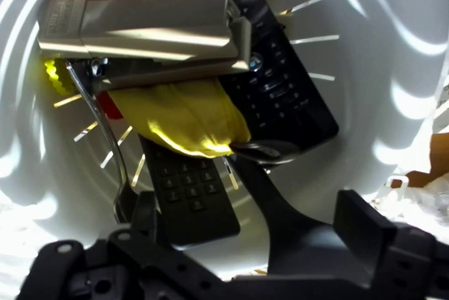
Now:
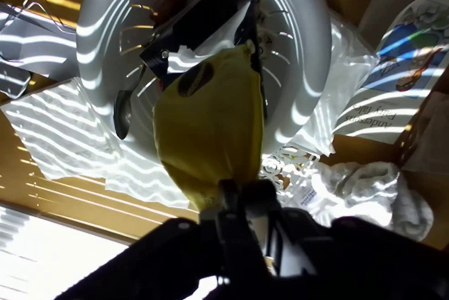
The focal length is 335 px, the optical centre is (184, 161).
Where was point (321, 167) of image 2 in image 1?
[413, 194]
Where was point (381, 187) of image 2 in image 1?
out of view
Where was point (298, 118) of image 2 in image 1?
[416, 106]
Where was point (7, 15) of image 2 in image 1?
out of view
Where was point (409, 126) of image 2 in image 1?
out of view
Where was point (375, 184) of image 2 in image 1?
out of view
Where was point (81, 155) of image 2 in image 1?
hidden
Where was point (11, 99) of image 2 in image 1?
out of view
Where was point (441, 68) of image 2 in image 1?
out of view
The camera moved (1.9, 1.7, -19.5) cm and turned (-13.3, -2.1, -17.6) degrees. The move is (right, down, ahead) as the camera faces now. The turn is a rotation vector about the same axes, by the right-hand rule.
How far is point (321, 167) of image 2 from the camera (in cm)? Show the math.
Match in image 1: (413, 194)
Lens distortion: small
With the camera's turn undone = (413, 194) rotated by (13.3, 2.1, 17.6) degrees = (417, 187)
Disparity in x = 417 − 321 = 96 px
Pixels from centre = 417 − 184 = 233 px
Depth = (focal length × move right − pixels from centre × move ahead) / disparity = (335 × 1.9 − 233 × (-19.5)) / 96 = (636.5 − (-4543.5)) / 96 = 5180 / 96 = 54.0 cm
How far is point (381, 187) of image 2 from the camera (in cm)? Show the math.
Match in image 1: out of view, so can't triangulate
Estimated depth ≈ 50.8 cm
